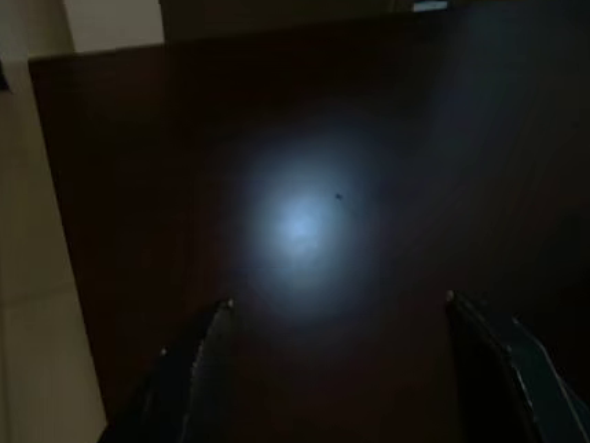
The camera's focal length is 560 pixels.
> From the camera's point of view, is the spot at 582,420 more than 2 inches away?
Yes.
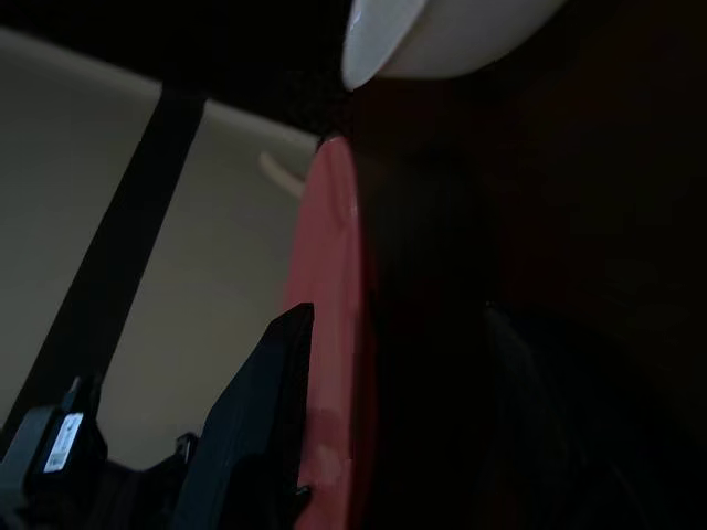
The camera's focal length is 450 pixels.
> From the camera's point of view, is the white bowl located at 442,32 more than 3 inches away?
Yes.
